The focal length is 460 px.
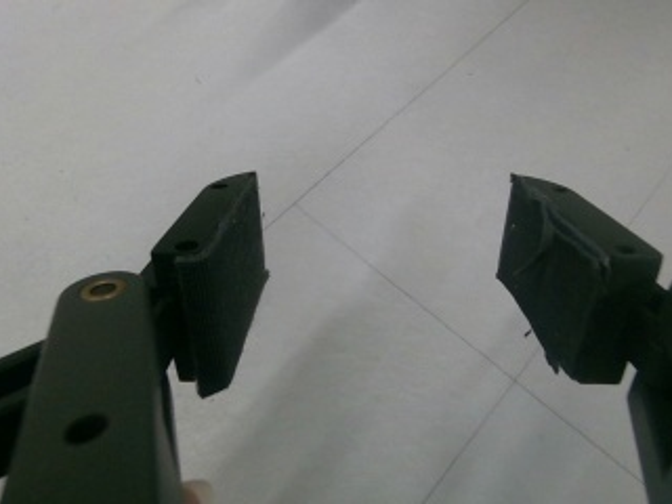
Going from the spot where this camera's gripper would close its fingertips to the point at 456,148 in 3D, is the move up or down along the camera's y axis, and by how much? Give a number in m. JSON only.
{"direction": "up", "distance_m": 0.035}

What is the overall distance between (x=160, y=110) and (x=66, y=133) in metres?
0.039

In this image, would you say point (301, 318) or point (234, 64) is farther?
point (234, 64)

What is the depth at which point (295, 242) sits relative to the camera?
15.8 centimetres

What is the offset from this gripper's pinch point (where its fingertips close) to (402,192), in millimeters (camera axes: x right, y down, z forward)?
(15, -17, 56)

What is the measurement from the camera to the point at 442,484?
0.120 meters

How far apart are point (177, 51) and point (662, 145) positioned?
0.671 feet

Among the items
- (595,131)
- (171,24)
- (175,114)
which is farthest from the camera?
(171,24)

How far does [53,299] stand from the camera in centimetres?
15.4

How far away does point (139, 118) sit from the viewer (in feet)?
0.626

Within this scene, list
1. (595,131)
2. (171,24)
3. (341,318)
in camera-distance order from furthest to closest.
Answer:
(171,24) → (595,131) → (341,318)

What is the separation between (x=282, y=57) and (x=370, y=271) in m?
0.111

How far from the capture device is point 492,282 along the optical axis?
0.145 m

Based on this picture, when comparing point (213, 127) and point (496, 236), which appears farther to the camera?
point (213, 127)

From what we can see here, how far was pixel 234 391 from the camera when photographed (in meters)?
0.136

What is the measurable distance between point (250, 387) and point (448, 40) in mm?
165

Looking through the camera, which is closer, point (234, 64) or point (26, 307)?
point (26, 307)

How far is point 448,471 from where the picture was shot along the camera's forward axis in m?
0.121

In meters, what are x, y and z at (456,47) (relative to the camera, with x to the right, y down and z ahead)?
(0.053, -0.089, 0.197)

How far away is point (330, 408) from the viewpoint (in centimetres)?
13.1

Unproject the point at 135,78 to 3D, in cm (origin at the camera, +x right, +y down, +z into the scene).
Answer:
(-8.8, -7.6, 20.2)

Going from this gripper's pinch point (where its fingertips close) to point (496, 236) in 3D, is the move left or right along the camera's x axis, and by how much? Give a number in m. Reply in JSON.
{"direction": "right", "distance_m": 0.046}

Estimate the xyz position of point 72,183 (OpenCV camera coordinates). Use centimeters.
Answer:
(-10.0, -2.6, 17.7)

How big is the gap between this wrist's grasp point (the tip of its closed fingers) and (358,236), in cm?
4.9

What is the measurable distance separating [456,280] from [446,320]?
14mm

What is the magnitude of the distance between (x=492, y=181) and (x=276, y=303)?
3.46 inches

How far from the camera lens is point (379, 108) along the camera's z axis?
18.3 centimetres
